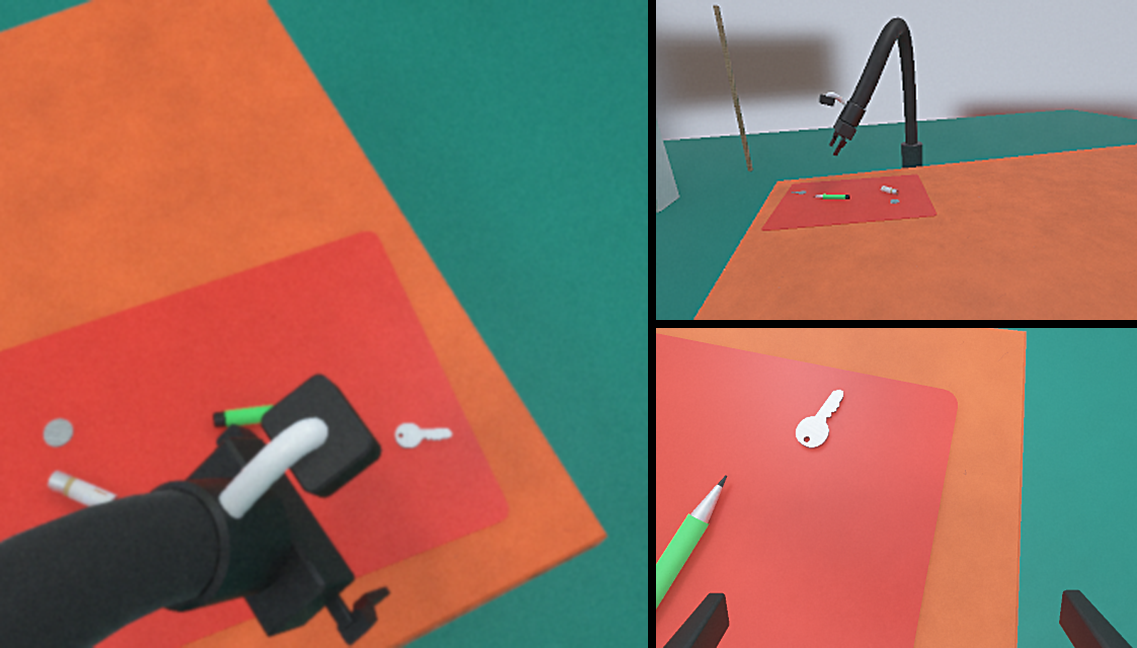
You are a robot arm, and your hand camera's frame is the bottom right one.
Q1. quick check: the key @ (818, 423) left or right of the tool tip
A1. left

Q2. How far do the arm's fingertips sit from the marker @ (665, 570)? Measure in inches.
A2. 5.7 in

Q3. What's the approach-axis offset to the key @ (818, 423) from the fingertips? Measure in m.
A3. 0.136 m

